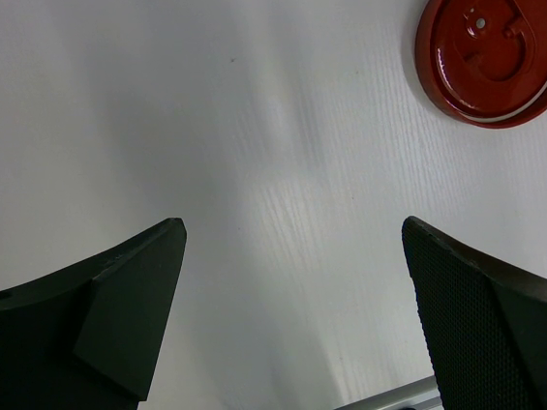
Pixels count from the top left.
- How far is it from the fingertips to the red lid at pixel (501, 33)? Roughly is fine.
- 9 in
